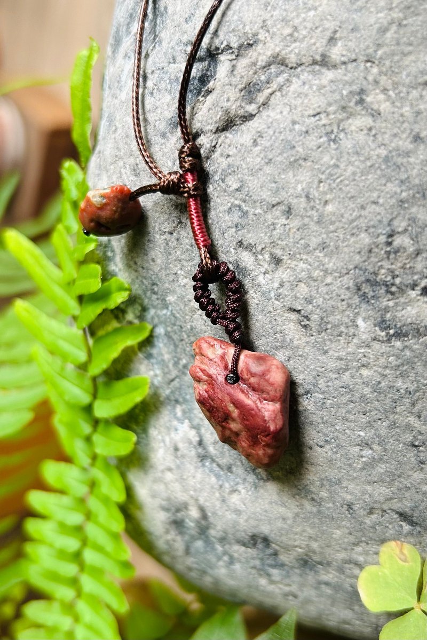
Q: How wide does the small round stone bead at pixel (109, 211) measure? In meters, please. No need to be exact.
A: 0.01 m.
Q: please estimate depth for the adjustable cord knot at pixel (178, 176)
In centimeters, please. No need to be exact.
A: 14 cm.
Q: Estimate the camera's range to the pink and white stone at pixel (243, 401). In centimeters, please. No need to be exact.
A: 14 cm.
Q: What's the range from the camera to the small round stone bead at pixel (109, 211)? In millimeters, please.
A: 149 mm.
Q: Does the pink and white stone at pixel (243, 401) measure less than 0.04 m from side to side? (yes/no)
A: Yes.
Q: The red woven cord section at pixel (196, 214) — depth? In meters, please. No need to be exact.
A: 0.14 m.
